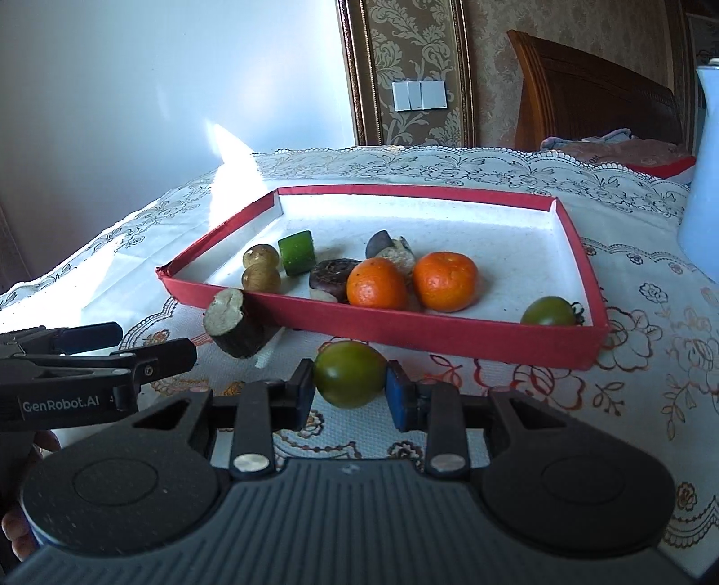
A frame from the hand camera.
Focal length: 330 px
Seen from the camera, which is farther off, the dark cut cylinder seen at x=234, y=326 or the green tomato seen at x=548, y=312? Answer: dark cut cylinder
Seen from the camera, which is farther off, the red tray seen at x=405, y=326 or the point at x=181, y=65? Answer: point at x=181, y=65
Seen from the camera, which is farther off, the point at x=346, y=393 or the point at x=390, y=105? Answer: point at x=390, y=105
